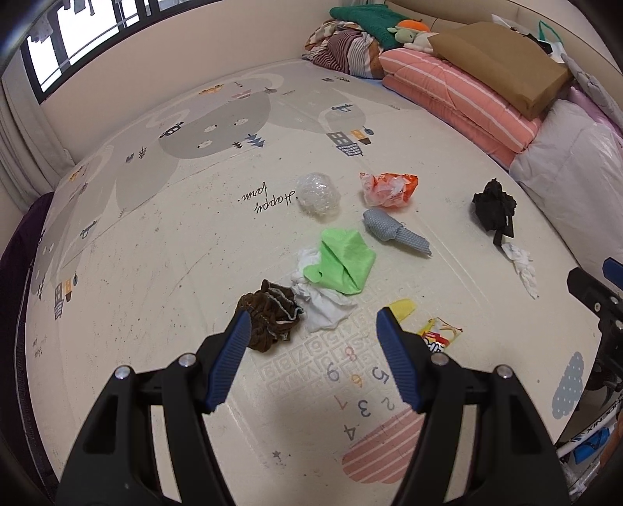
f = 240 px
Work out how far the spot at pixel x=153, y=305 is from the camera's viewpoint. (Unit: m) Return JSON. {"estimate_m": 0.332}
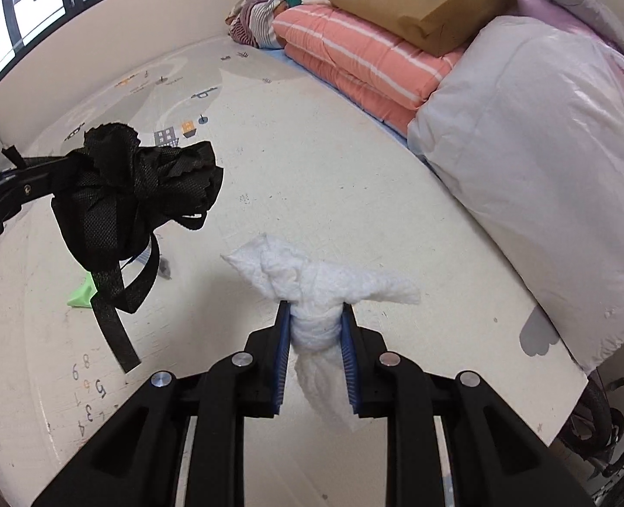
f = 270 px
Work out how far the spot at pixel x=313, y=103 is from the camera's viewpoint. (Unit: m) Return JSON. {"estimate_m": 0.502}
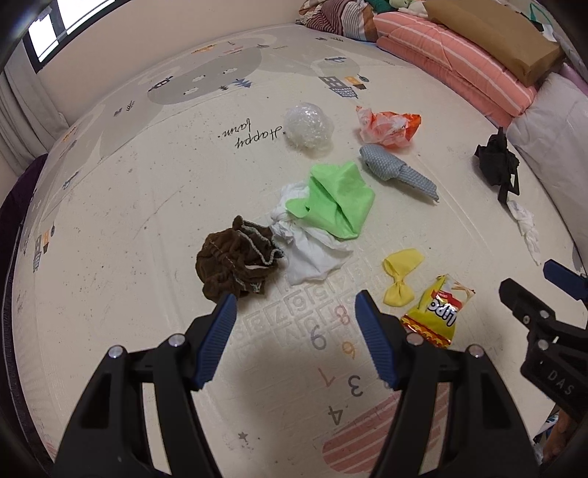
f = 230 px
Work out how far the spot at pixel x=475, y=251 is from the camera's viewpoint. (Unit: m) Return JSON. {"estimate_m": 0.236}
